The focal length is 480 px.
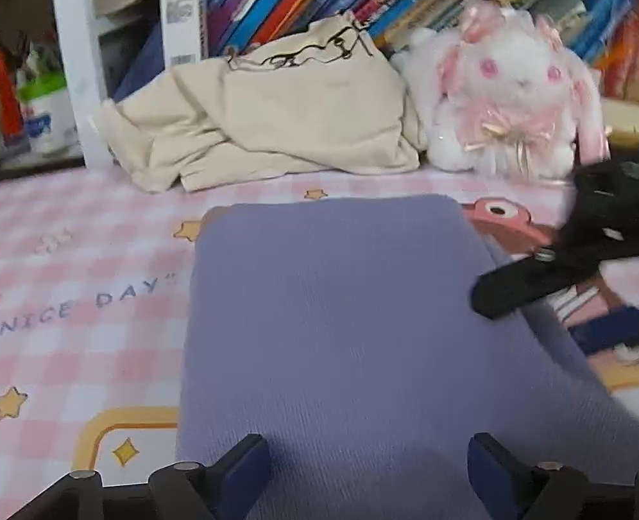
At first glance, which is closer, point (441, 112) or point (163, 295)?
point (163, 295)

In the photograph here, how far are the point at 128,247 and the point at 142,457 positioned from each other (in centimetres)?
20.0

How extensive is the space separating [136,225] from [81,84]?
209mm

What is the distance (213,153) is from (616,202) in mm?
393

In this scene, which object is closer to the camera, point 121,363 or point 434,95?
point 121,363

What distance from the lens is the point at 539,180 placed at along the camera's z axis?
1.447 ft

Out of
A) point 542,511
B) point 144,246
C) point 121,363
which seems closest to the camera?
point 542,511

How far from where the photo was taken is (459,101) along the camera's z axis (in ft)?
1.385

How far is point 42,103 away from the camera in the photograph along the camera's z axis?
0.527 metres

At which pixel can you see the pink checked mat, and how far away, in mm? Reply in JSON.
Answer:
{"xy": [18, 284], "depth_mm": 340}

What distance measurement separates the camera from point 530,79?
38.6cm

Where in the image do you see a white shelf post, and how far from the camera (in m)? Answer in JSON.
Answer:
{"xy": [70, 14], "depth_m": 0.413}

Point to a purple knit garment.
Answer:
(346,322)

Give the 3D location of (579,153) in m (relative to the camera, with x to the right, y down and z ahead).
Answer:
(0.268, -0.121, 0.446)

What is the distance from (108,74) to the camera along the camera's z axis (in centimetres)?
55.9

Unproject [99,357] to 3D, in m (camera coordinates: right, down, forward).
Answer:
(-0.138, 0.055, 0.271)

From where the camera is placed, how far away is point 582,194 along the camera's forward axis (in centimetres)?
12.5

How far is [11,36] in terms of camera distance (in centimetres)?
62.4

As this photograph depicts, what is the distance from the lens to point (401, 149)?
456mm

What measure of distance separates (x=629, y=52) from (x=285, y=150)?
0.449 meters

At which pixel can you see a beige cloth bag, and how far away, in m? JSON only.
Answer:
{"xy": [275, 123], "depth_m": 0.459}
